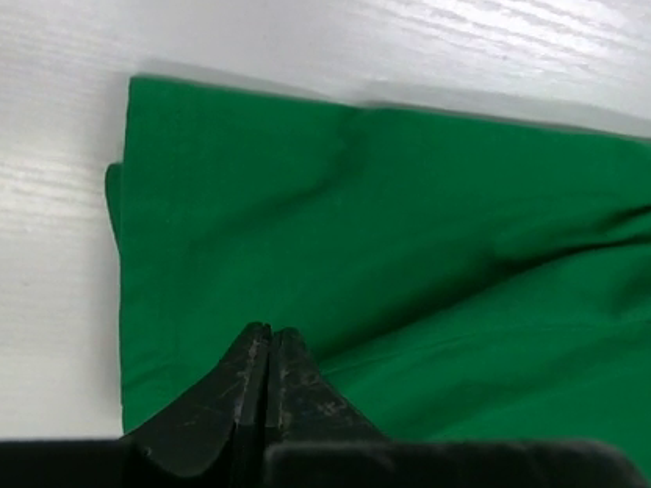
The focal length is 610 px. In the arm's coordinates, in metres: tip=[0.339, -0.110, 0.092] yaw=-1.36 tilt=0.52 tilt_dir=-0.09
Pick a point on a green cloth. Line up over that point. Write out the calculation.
Green cloth: pixel (487, 279)
Spot straight below the gripper: (251, 250)
Error right in the image ≈ 0.089 m
Error up in the image ≈ -0.020 m
Image right, in the arm's axes = (cos(yaw), sin(yaw)) = (cos(-1.36), sin(-1.36)) = (0.209, -0.978)
Image up, in the arm's axes = (-sin(yaw), cos(yaw)) = (0.978, 0.209)
Move = error right × image right + error up × image up = 0.089 × (0.209, -0.978) + (-0.020) × (0.978, 0.209) = (-0.001, -0.091) m
New position = tip + move = (0.339, -0.110) + (-0.001, -0.091) = (0.338, -0.201) m
Length of the move = √((-0.001)² + (-0.091)²) = 0.091 m
Already lined up (within 0.02 m)? 0.091 ≥ 0.02, so no
